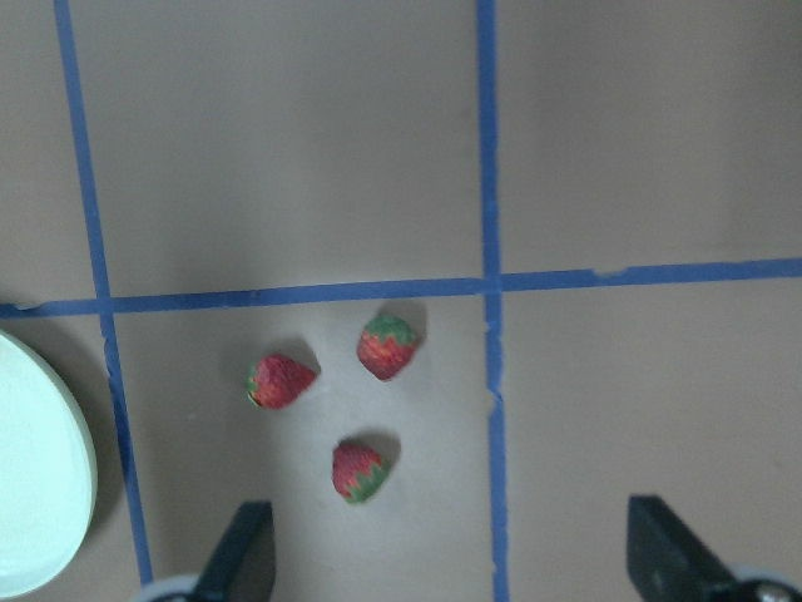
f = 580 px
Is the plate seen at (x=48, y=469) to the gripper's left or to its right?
left
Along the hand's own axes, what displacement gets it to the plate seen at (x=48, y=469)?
left: 247 mm / down: 74 mm / forward: 211 mm
